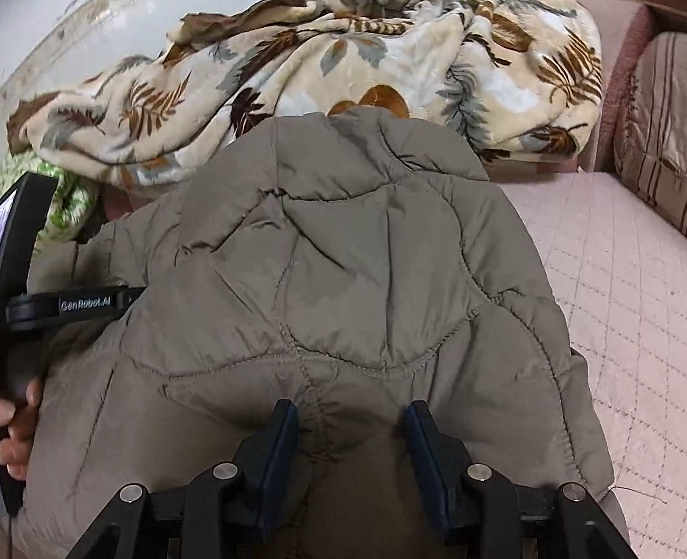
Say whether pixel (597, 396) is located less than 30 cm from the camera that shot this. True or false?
true

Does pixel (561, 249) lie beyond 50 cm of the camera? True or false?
false

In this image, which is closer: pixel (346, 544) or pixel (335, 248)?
pixel (346, 544)

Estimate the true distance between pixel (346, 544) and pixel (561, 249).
about 31.1 cm

